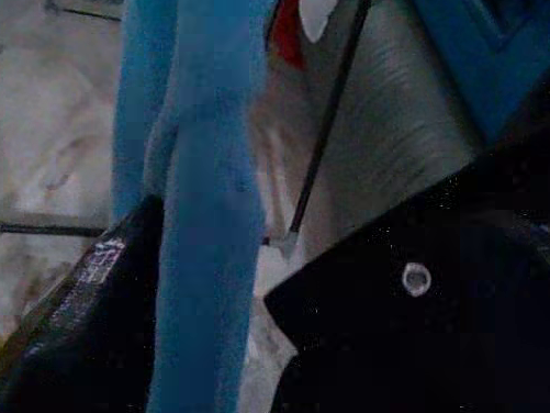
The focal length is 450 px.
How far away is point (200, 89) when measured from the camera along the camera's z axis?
0.071 m

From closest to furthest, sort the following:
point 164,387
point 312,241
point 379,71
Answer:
point 164,387 < point 379,71 < point 312,241

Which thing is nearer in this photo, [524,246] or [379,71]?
[524,246]

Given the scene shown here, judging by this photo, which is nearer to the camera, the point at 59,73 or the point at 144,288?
the point at 144,288

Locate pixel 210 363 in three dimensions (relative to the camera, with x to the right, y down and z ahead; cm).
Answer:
(-0.9, 2.3, 6.5)

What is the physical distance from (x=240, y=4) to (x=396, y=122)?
590 millimetres

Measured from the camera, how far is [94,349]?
59 millimetres

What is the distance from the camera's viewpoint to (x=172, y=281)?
0.212 ft

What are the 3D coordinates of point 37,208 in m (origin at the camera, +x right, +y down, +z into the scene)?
(-0.429, 0.003, 0.811)

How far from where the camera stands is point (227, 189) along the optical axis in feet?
0.229

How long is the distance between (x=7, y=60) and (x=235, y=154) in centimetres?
109.3

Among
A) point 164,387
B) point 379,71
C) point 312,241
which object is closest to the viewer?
point 164,387

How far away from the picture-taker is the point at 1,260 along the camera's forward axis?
0.743 m

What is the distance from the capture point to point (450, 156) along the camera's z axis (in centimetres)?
56.7

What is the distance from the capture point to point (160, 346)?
6.4cm

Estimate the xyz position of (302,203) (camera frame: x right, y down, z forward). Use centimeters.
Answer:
(4.9, -0.5, 79.2)

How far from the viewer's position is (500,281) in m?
0.076

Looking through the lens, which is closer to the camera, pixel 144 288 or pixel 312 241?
pixel 144 288

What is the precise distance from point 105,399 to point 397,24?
738 mm

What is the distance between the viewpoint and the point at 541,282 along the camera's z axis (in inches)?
2.68

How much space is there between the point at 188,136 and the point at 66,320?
0.031 meters

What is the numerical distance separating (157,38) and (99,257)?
0.047 meters
